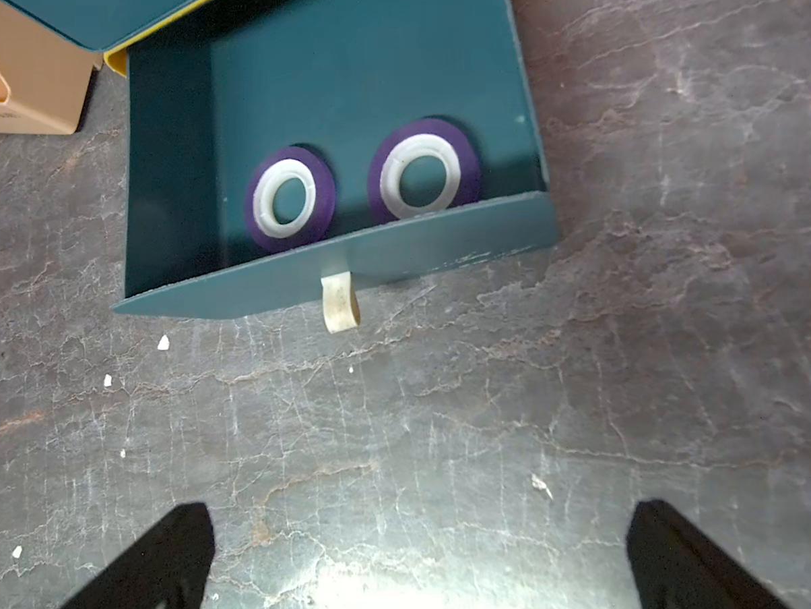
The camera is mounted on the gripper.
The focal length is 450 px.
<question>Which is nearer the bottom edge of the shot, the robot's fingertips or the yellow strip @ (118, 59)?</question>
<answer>the robot's fingertips</answer>
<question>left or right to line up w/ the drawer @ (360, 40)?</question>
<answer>left</answer>
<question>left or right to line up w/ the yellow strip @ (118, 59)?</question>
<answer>left</answer>
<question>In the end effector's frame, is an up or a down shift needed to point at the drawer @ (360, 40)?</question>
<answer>up</answer>
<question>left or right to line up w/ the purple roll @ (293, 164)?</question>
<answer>left</answer>
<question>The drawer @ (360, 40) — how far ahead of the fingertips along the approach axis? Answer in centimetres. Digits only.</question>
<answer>20.9</answer>
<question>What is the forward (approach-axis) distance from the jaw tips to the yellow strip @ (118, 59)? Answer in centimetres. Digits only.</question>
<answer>17.4</answer>
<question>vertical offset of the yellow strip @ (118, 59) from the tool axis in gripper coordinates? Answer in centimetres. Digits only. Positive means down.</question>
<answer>-7.6</answer>
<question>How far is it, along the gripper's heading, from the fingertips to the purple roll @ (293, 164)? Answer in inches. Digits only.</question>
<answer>7.0</answer>
